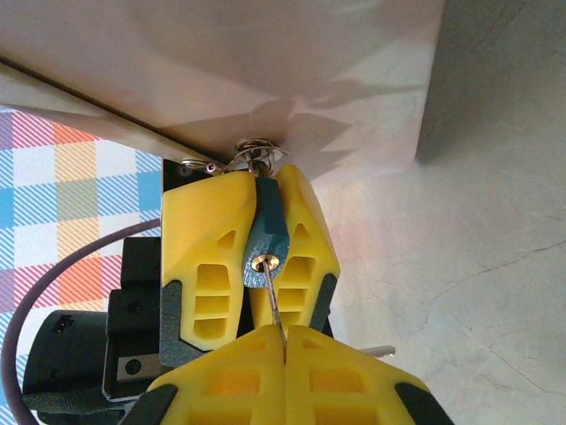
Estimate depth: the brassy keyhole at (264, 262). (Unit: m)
Roughly 0.098 metres

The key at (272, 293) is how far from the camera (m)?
Roughly 0.103 metres

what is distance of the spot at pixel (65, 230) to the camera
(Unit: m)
Roughly 0.737 metres

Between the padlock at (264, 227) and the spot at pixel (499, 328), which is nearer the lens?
The padlock at (264, 227)

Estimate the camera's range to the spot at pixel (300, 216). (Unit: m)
Roughly 0.099 metres

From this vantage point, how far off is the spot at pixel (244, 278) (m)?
Roughly 0.103 metres

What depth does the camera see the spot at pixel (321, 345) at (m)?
Roughly 0.079 metres

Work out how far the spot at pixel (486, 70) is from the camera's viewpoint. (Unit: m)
Roughly 0.147 metres

